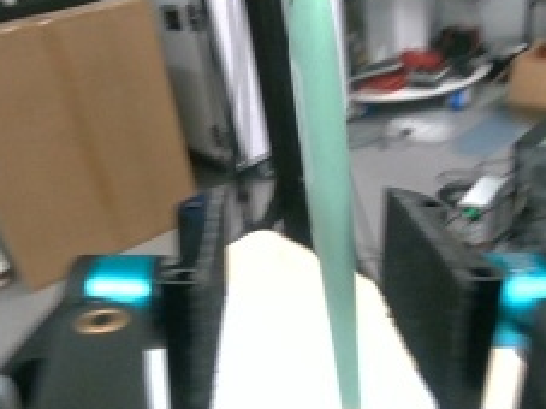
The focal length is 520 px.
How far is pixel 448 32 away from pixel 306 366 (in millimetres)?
3109

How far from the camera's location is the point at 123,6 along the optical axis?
1.829 meters

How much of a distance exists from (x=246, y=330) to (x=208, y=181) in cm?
195.4

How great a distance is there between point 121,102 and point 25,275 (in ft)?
2.392

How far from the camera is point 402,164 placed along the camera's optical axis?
241.5 cm

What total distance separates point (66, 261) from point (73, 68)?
710 millimetres

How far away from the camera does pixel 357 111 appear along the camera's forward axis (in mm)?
3009

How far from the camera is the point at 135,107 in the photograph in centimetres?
195.1

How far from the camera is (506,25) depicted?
3.311m

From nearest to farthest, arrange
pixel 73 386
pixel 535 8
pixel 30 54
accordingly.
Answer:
pixel 73 386
pixel 30 54
pixel 535 8

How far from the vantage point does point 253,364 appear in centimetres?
53.8

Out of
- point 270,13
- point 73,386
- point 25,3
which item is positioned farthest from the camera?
point 270,13

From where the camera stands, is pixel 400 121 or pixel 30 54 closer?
pixel 30 54

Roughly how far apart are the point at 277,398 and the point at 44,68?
1566 mm

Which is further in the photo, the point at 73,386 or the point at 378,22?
the point at 378,22

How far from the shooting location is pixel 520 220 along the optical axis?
5.549ft

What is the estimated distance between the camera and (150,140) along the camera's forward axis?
202.7cm

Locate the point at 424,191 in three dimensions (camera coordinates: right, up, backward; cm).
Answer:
(61.6, 5.3, -216.2)

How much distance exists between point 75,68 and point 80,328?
1.889 meters

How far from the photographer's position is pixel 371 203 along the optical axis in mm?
2167

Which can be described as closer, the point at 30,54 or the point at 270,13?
the point at 270,13

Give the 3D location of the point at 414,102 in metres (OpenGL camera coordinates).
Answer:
(0.816, 0.591, -3.067)

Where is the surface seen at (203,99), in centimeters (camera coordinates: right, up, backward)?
(-31.9, 47.4, -236.3)
